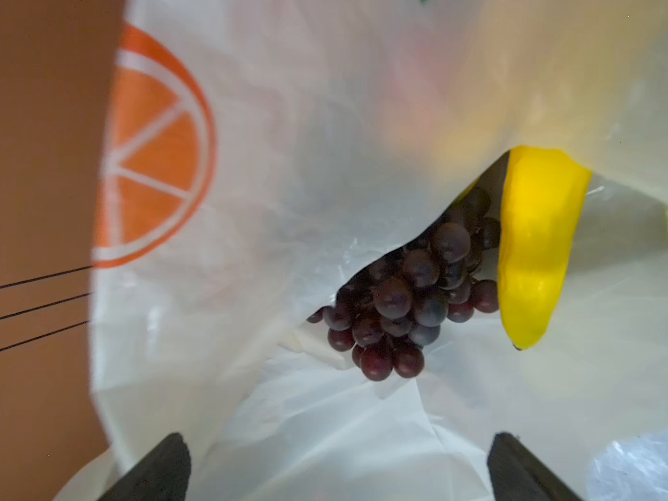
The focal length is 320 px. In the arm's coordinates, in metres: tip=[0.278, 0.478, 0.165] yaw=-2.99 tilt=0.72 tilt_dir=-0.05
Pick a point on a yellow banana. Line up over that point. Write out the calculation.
Yellow banana: pixel (537, 236)
Where the gripper would land: (481, 314)
Error right in the image ≈ 0.024 m
Error up in the image ≈ 0.049 m
Image right, in the arm's axes = (cos(yaw), sin(yaw)) = (cos(-2.99), sin(-2.99)) = (-0.989, -0.151)
Image up, in the arm's axes = (-sin(yaw), cos(yaw)) = (0.151, -0.989)
Move = error right * image right + error up * image up = 0.024 * (-0.989, -0.151) + 0.049 * (0.151, -0.989) = (-0.016, -0.052) m
New position = tip + move = (0.278, 0.478) + (-0.016, -0.052) = (0.262, 0.426) m
Length of the move = sqrt((-0.016)^2 + (-0.052)^2) = 0.054 m
Already lined up (within 0.02 m)? 0.054 >= 0.02, so no
